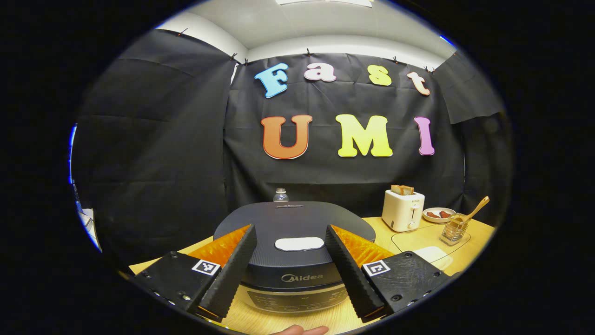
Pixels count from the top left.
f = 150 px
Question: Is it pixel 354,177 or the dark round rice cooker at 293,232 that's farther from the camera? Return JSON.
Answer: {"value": "pixel 354,177"}

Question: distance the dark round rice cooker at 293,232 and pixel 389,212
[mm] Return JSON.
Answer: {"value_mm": 539}

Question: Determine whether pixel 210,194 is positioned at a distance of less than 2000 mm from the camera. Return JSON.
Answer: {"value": true}

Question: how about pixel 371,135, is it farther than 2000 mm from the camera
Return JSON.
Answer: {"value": false}

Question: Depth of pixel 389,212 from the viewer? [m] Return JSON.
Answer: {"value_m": 0.517}

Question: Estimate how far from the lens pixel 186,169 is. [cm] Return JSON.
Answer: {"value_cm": 63.9}

